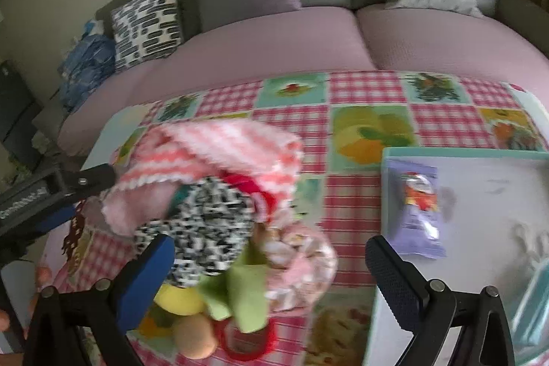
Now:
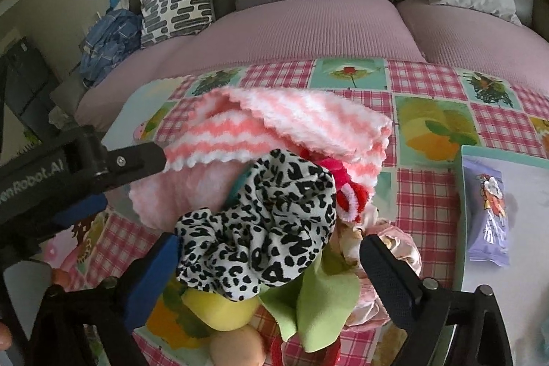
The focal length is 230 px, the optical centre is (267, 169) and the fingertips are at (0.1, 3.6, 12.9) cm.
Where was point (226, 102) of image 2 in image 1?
[164, 136]
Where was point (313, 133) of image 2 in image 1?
[226, 155]
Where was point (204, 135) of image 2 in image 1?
[150, 162]
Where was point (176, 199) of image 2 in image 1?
[136, 212]
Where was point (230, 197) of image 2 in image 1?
[170, 208]
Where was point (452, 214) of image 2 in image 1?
[378, 212]
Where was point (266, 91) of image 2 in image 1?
[194, 124]
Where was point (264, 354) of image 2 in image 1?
[214, 338]
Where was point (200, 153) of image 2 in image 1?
[146, 176]
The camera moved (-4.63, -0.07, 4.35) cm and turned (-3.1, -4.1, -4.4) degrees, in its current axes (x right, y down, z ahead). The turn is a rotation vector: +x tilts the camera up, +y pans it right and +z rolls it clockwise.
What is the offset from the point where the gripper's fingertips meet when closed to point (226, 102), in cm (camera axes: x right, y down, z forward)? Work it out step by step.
Match in image 1: (164, 136)
Lens distortion: too large to triangulate
Depth by eye: about 14.7 cm
Right of the camera: about -2.8 cm
Down from the camera: about -4.4 cm
From the fingertips = (right, down, depth) - fingertips = (-2.8, -4.4, 14.7) - (0.1, 3.6, 12.9) = (-2.9, -8.0, 1.8) cm
Between the fingers? no
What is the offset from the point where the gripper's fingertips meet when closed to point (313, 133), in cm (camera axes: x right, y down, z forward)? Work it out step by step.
Match in image 1: (226, 155)
Lens distortion: small
Without the rotation = (226, 155) rotated by (3.1, 4.1, 4.4) degrees = (244, 140)
Disparity in x = 244 - 313 = -69 px
Pixels from centre = 244 - 267 = -23 px
Depth = (focal length * move right - pixels from centre * move ahead) / disparity = (230 * (-4.63) - (-23) * 4.35) / (-69) = (-1064.9 - (-100.05)) / (-69) = -964.85 / (-69) = 14.0 cm
Right of the camera = (x - centre x) * depth / focal length = (313 - 267) * 14.0 / 230 = 2.8 cm
Down from the camera = (y - centre y) * depth / focal length = (133 - 169) * 14.0 / 230 = -2.2 cm
From the fingertips = (right, down, depth) - fingertips = (2.8, -2.2, 14.0) - (0.1, 3.6, 12.9) = (2.7, -5.8, 1.1) cm
Between the fingers? no
